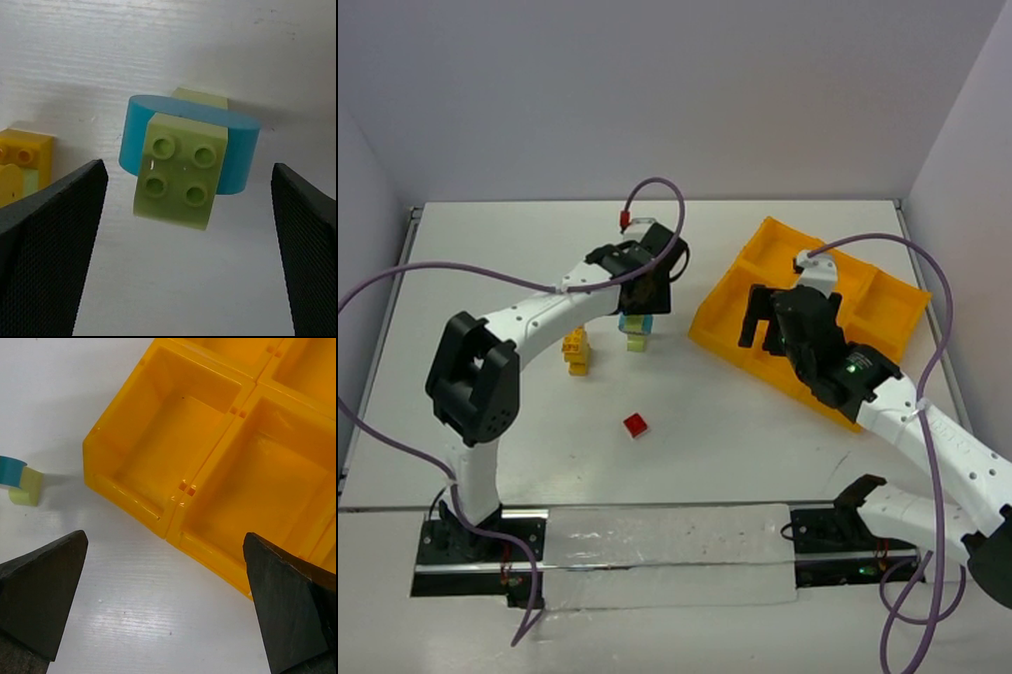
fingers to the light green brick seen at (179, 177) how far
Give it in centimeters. 1.0 cm
